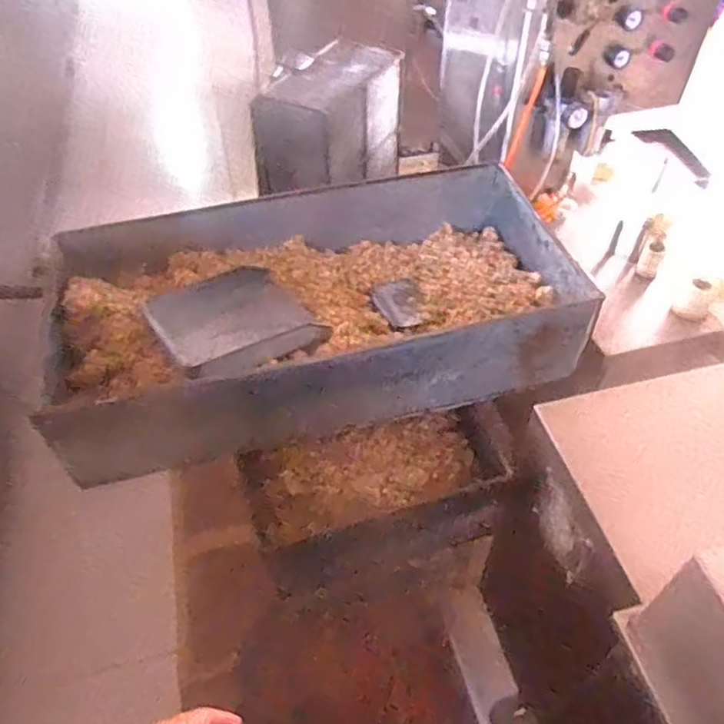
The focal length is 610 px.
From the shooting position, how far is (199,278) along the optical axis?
1229mm

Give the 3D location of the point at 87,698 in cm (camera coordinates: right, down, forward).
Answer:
(-67.5, 82.6, 149.3)

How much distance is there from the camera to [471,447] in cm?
113.9

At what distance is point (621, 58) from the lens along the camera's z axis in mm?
1371

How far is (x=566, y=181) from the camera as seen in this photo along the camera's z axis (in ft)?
5.16

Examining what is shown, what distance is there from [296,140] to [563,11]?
1.12 m

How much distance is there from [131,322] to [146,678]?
994mm

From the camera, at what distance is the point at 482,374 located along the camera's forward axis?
1067 mm

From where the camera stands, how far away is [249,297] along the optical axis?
119.3 centimetres

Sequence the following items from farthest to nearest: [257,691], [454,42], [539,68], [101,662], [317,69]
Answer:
1. [317,69]
2. [454,42]
3. [101,662]
4. [257,691]
5. [539,68]

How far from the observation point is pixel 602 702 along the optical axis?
43.42 inches

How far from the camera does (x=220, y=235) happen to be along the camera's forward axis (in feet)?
4.61

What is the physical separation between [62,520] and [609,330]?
1.39 m

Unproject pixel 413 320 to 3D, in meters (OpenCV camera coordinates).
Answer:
(0.100, -0.081, 1.191)

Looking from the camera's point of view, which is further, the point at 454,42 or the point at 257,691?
the point at 454,42

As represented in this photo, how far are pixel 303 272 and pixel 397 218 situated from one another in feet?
1.12

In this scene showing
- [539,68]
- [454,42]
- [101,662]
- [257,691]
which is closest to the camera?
[539,68]

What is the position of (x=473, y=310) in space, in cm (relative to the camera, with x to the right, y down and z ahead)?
(21.3, -10.0, 116.6)

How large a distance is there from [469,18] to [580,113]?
0.52 metres

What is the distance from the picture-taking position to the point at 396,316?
3.949ft

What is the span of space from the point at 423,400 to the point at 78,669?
1.13 m

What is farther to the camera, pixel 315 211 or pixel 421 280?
pixel 315 211

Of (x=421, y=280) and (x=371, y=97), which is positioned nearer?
(x=421, y=280)
